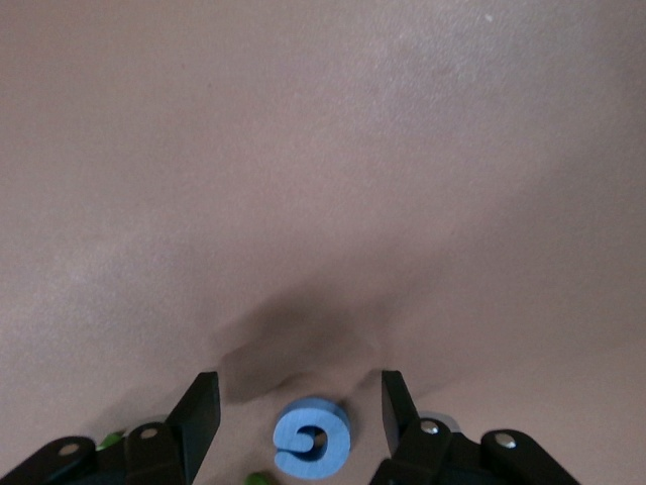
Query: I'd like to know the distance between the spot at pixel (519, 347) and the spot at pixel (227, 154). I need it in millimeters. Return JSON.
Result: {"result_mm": 139}
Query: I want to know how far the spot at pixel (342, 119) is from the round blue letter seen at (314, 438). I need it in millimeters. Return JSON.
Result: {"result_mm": 127}
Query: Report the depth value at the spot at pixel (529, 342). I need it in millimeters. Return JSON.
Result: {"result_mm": 158}
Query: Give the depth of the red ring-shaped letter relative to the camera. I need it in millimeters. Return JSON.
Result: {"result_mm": null}
